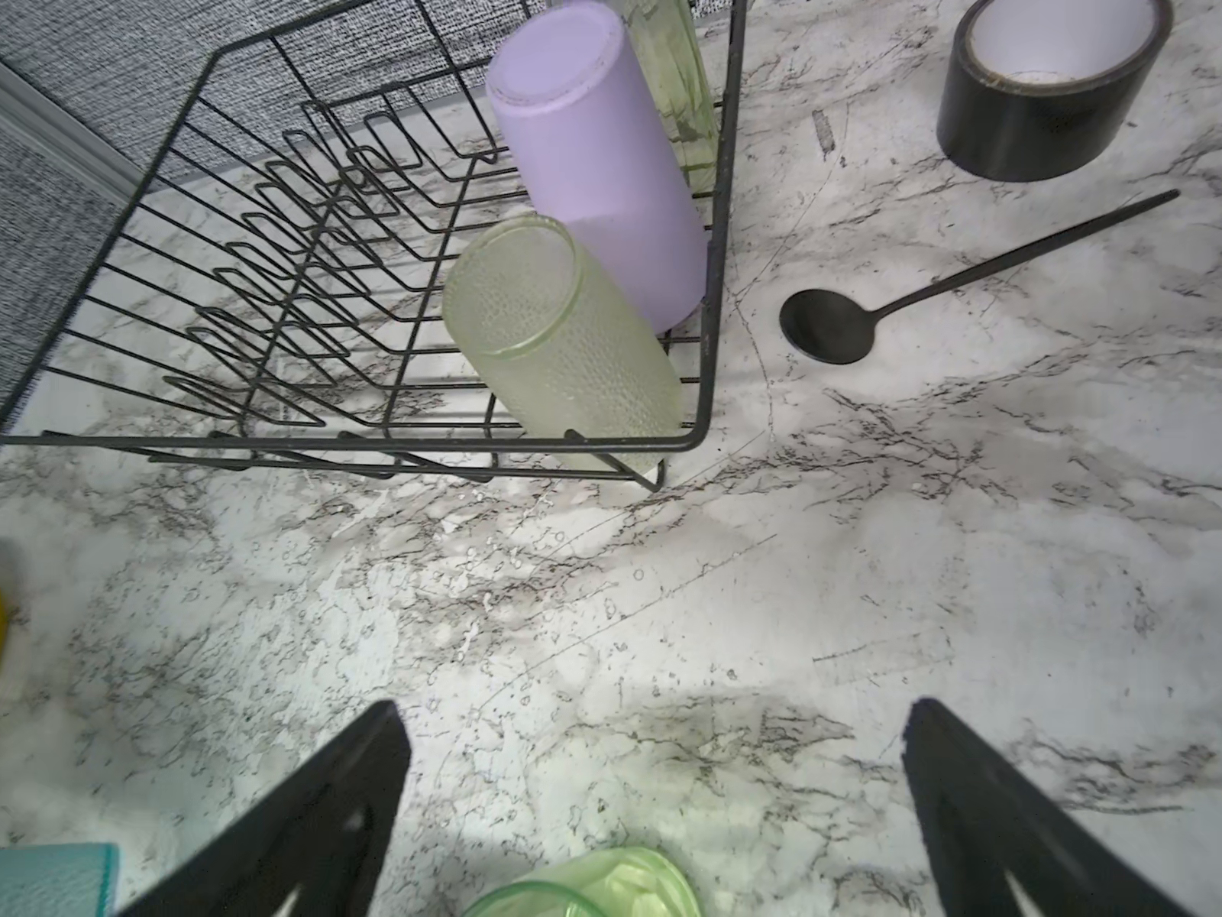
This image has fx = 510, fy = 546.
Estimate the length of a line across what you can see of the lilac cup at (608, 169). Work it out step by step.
Actual span ~ 6.6 cm
Opposite edges: (530, 201), (669, 145)
Span in pixels = sqrt((669 - 530)**2 + (201 - 145)**2) = 150 px
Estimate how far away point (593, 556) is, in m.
0.287
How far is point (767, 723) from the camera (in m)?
0.232
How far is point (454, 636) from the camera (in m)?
0.296
